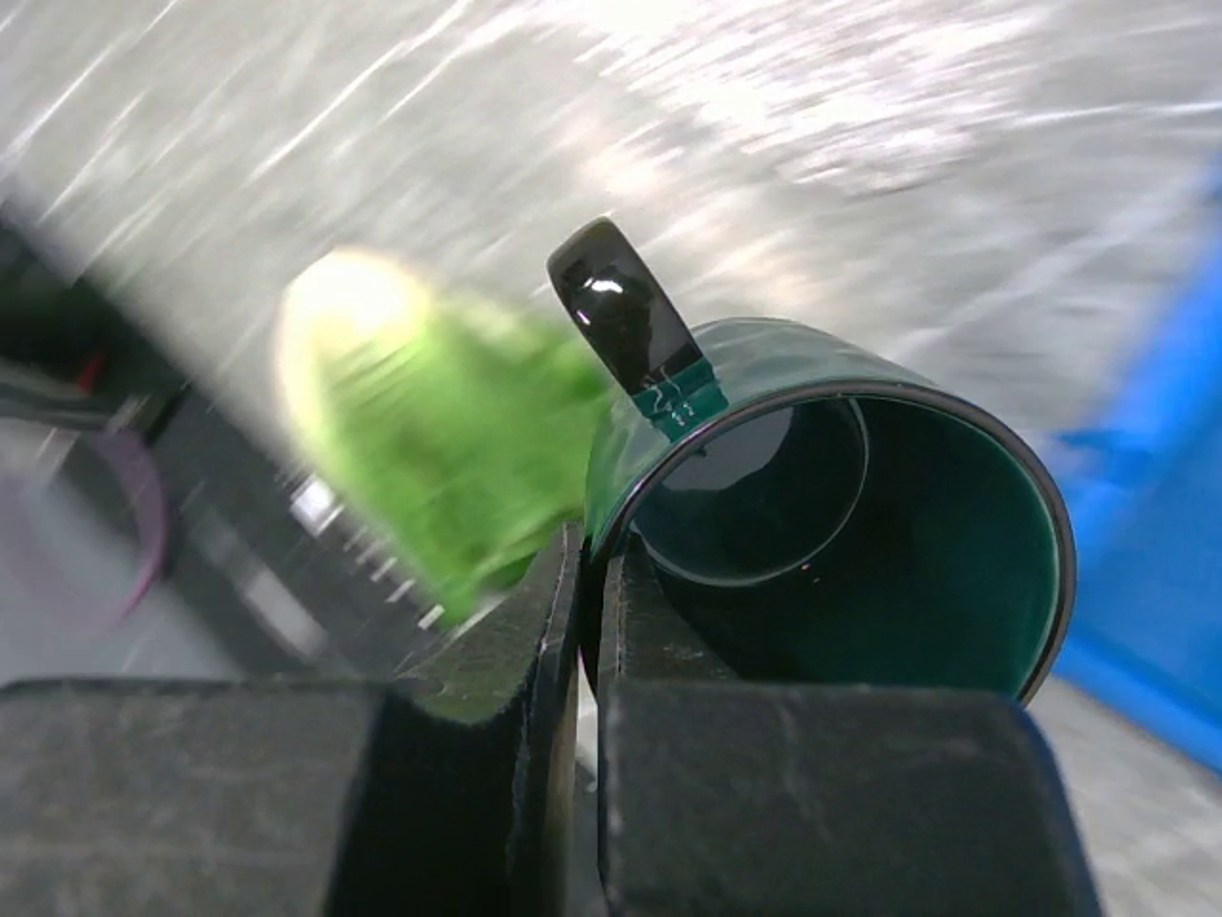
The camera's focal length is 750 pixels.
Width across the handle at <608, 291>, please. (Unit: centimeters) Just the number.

1.6

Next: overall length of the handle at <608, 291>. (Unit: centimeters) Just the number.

3.5

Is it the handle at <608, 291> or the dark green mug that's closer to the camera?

handle

